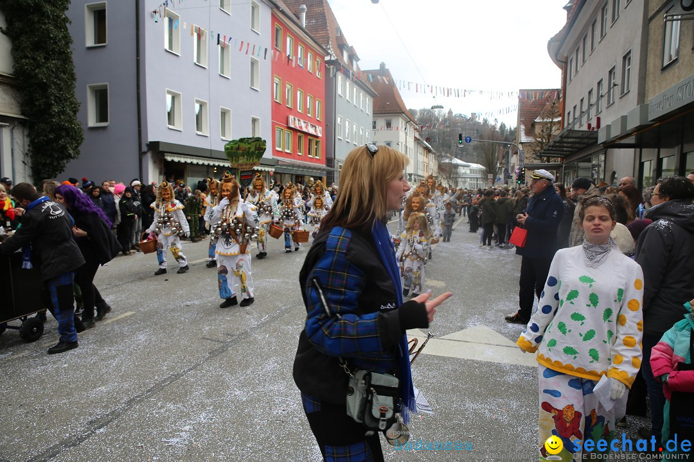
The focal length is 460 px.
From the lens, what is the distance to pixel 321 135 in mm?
39500

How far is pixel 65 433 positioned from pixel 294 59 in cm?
3330

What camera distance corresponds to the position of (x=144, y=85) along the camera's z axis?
1930 cm

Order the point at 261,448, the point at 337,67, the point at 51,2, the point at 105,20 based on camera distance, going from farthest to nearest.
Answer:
the point at 337,67, the point at 105,20, the point at 51,2, the point at 261,448

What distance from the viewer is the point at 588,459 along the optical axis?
2.71 metres

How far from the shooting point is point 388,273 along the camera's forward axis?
1.90 meters

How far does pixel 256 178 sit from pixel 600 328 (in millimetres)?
10518

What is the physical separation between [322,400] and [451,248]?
1402 cm

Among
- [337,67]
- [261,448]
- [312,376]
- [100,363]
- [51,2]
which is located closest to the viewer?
[312,376]

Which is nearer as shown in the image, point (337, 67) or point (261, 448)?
point (261, 448)

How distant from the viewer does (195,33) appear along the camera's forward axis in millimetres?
21922

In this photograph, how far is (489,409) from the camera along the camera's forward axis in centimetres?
392

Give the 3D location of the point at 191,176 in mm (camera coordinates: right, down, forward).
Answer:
(-7626, -2668, 22766)

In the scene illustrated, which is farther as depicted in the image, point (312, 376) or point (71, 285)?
point (71, 285)

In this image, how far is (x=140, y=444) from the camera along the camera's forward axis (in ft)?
11.0

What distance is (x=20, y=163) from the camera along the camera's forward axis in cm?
1628

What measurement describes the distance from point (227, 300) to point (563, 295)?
5430 mm

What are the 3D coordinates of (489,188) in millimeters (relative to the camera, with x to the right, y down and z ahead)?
(5166, -1528, 16812)

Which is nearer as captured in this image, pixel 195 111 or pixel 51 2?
pixel 51 2

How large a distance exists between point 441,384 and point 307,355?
2.89 metres

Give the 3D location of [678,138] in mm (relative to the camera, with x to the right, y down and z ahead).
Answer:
(7754, -2174, 10844)

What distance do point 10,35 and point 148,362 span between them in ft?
53.5

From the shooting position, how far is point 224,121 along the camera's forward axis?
1005 inches
